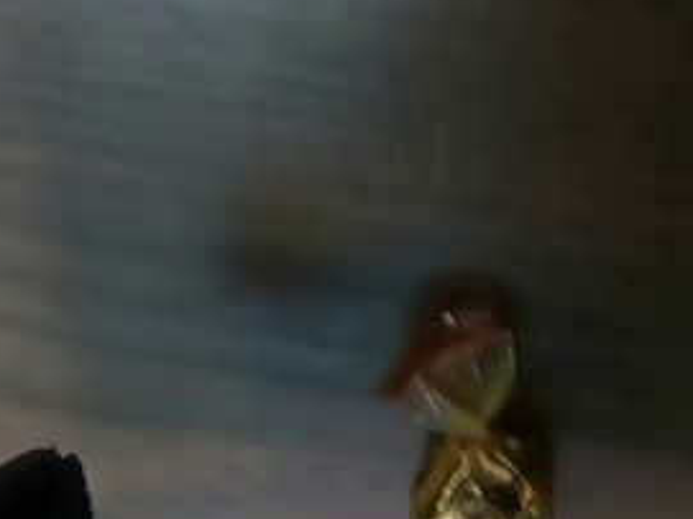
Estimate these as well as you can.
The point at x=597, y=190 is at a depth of 109 mm.
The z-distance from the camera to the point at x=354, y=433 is 131 mm.
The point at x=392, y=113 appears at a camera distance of 110 mm.
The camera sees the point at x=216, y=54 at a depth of 112 mm.
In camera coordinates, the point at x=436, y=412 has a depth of 124 mm.
